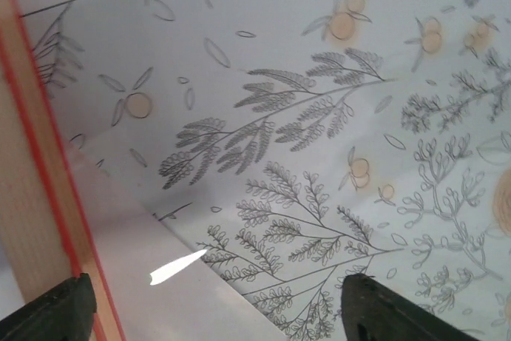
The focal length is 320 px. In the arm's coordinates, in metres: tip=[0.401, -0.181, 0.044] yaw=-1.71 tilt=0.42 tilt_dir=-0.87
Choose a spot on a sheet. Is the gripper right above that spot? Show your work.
Sheet: at (303, 123)
Going straight down, the gripper lands at: (192, 253)
Gap right in the image ≈ 0.047 m
Gap up in the image ≈ 0.051 m
Image right, in the arm's axes = (cos(yaw), sin(yaw)) = (cos(-1.71), sin(-1.71)) = (-0.139, -0.990)
Image up, in the arm's axes = (-sin(yaw), cos(yaw)) = (0.990, -0.139)
Move = gap right × image right + gap up × image up = 0.047 × (-0.139, -0.990) + 0.051 × (0.990, -0.139) = (0.044, -0.054) m
Goal = tip + move = (0.401, -0.181) + (0.044, -0.054) = (0.445, -0.235) m
Distance to move = √(0.044² + (-0.054)²) = 0.070 m
Lined up (within 0.02 m)? 0.070 ≥ 0.02, so no
